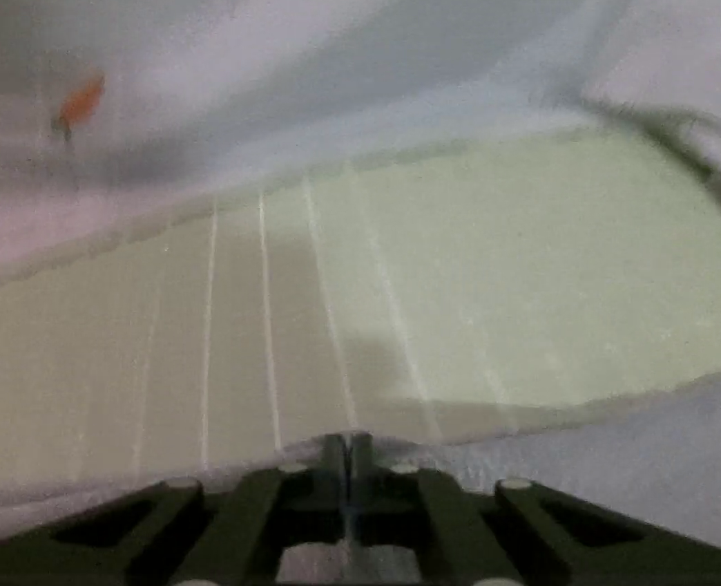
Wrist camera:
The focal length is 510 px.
> Now find how far the green striped sheet at x=479, y=268 is from the surface at x=681, y=411. Tell me briefly.
Roughly 6.1 in.
> From where the camera sits, does the surface at x=177, y=390 lie nearer than the green striped sheet at x=479, y=268? Write 1 for yes and 0 for no.
1
> What is the depth value of the surface at x=681, y=411? Tell me briefly.
It's roughly 8.9 in from the lens.
> Checking: how far is the surface at x=479, y=290 from the surface at x=617, y=231? Tell me briefly.
I'd say 5.2 in.
> Estimate the real-world distance between the surface at x=228, y=419 and the surface at x=177, y=390. Tell me briefly.
roughly 1.5 in
> what's the real distance the surface at x=475, y=63 to the surface at x=411, y=272
Tell me briefly.
That's roughly 10.3 in.
> Which is nearer in depth, the surface at x=475, y=63 or the surface at x=479, y=290? Tell me briefly.
It looks like the surface at x=479, y=290 is nearer.
